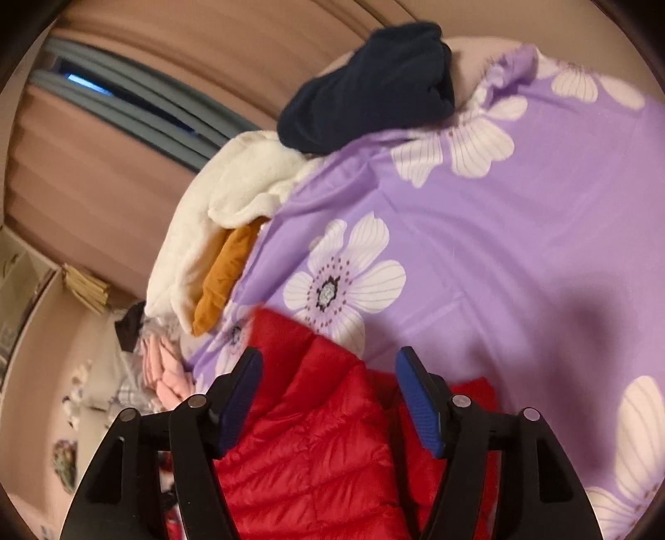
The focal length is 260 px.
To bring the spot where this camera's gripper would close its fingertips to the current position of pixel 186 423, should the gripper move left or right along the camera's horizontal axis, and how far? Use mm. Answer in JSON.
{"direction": "left", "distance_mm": 45}

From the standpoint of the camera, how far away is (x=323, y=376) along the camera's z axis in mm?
182

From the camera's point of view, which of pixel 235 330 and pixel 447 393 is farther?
pixel 235 330

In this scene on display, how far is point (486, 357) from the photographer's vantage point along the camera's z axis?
0.160 m

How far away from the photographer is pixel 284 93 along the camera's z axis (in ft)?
2.882

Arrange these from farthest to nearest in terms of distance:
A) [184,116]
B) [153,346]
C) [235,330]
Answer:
[184,116], [153,346], [235,330]

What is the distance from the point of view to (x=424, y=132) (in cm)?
28.2

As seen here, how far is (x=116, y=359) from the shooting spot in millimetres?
1066

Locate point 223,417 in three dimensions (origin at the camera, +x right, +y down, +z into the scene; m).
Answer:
(-0.034, 0.042, 0.068)

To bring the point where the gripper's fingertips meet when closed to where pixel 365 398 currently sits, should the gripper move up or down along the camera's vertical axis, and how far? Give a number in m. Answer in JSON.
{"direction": "down", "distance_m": 0.040}

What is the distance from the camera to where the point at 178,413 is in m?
0.063

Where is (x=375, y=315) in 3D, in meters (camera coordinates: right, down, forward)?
(0.047, 0.033, 0.273)

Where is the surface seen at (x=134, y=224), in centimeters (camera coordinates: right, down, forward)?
(-112.6, -34.5, 110.6)

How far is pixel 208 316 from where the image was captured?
0.516m

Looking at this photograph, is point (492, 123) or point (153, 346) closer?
point (492, 123)

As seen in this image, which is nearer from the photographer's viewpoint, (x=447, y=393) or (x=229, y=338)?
(x=447, y=393)

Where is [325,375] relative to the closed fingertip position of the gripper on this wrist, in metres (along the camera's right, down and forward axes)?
(-0.006, 0.031, 0.053)

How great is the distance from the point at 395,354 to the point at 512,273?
0.130m

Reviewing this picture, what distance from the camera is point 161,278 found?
0.520 meters

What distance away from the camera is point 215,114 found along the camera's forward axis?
862 mm

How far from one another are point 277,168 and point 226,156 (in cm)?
17.3

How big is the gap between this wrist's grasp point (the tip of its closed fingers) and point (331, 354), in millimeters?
55

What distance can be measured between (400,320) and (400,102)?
0.270 m

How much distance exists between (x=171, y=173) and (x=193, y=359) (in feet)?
3.029

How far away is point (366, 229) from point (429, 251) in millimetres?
118

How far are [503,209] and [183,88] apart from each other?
4.142 feet

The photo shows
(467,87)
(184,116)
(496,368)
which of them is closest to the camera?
(496,368)
